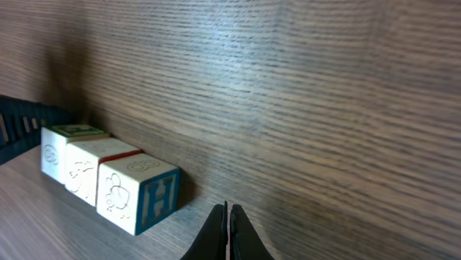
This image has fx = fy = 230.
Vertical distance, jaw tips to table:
23 mm.
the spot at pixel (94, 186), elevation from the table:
30 mm.
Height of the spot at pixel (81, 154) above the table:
30 mm.
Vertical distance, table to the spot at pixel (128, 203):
30 mm.
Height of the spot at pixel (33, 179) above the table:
0 mm.
